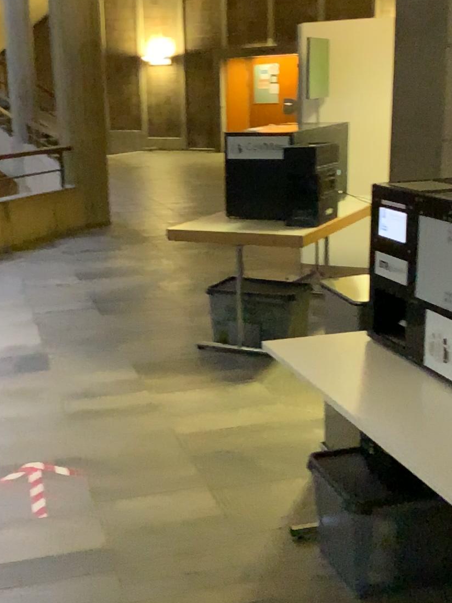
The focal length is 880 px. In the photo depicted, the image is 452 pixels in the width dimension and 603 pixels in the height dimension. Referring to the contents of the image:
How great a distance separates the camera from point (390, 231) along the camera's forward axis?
273cm

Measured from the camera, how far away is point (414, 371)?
102 inches

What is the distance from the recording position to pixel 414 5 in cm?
387

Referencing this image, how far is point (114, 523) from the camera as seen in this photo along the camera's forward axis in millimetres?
3177

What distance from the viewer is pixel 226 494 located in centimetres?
341

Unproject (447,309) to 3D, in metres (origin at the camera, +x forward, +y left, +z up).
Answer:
(2.42, -0.60, -0.02)

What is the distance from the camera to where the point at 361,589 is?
273 centimetres

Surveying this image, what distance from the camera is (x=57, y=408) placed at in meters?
4.26

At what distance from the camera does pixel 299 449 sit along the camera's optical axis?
3.84m

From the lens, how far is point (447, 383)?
8.01ft

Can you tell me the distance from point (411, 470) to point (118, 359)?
313 cm

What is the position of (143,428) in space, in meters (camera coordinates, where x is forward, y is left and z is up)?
(4.02, 0.38, -0.59)

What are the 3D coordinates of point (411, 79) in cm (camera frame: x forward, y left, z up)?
(393, -82, 98)
